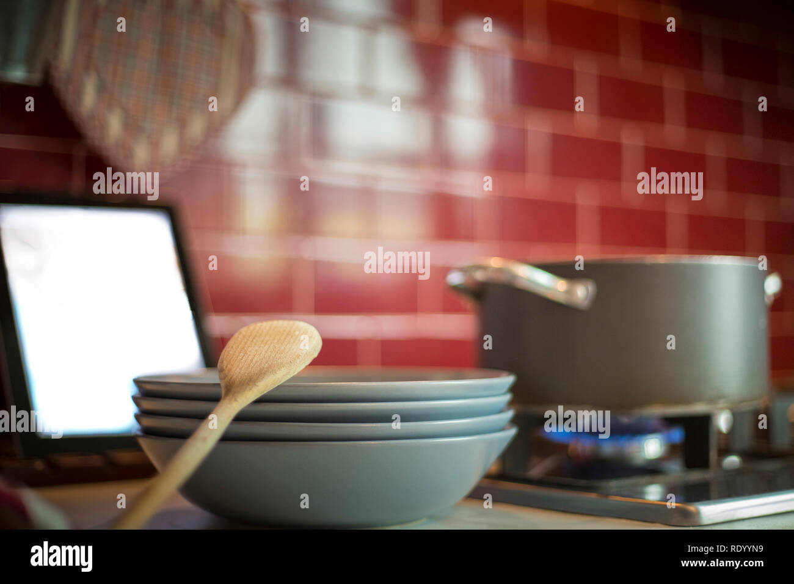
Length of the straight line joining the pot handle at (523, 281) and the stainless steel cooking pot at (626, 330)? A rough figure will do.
0.09 m

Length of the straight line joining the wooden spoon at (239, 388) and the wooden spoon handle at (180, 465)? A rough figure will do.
0.08 m

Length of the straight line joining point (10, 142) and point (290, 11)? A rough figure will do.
0.42 m

